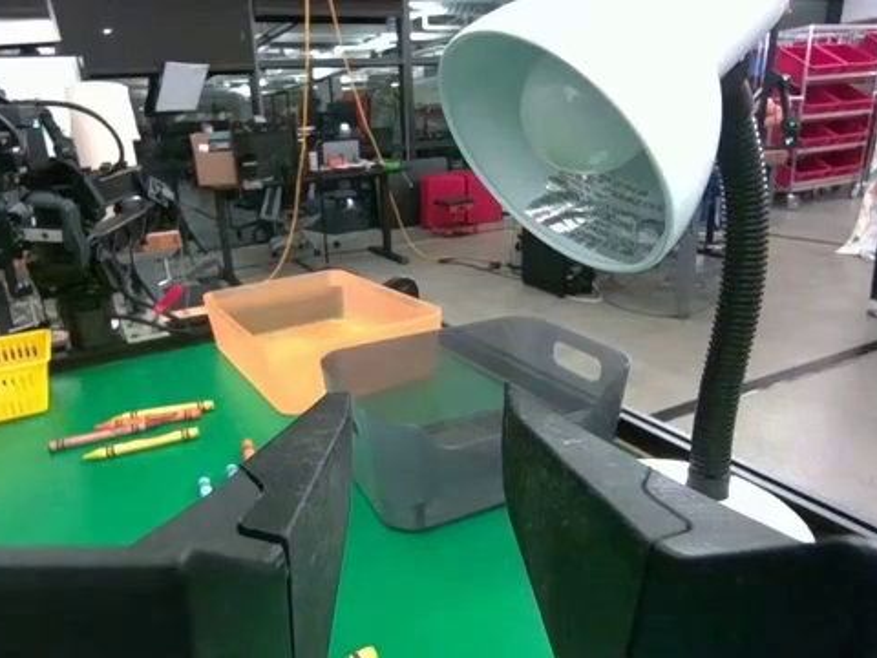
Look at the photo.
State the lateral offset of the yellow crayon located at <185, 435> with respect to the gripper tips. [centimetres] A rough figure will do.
Looks like 18 cm to the left.
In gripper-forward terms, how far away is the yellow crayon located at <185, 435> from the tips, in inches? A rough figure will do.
I'd say 13 in.
